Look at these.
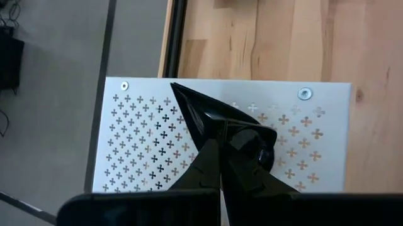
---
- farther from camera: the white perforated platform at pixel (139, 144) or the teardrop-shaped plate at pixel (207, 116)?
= white perforated platform
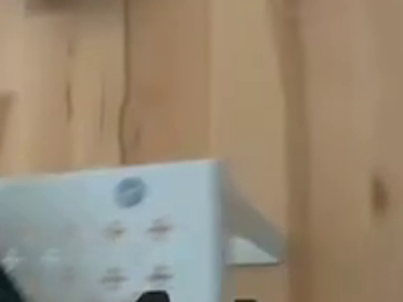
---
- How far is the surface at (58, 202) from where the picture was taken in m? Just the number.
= 0.22
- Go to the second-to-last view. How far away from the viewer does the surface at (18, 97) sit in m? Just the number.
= 1.95
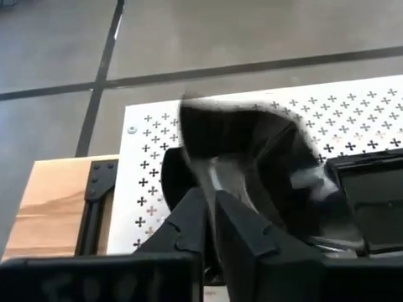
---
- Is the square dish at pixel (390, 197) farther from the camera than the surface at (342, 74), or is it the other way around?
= surface at (342, 74)
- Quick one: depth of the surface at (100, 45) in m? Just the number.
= 1.98
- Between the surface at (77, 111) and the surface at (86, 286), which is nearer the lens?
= surface at (86, 286)
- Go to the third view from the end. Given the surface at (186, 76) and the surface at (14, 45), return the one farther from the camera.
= surface at (14, 45)
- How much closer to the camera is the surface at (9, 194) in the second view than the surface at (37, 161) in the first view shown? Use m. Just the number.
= 1.55
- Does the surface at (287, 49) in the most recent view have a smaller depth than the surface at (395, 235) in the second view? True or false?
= false
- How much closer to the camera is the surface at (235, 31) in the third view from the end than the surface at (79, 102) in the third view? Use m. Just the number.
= 1.35
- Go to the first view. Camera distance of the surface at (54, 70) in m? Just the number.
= 1.80
